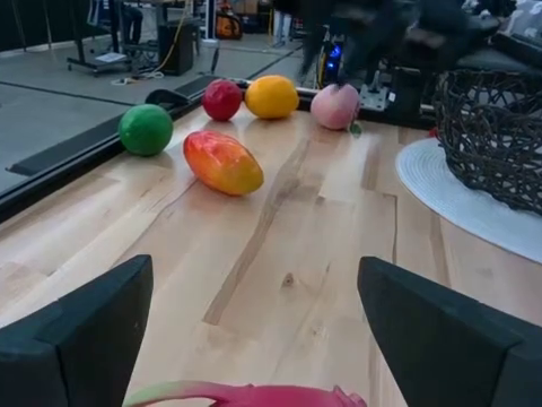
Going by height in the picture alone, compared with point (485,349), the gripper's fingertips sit higher.
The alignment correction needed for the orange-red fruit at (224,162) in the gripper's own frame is 0.012 meters to the left and 0.035 meters down.
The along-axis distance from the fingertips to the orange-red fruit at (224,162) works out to 0.294 meters.
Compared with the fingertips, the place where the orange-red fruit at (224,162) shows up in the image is higher.
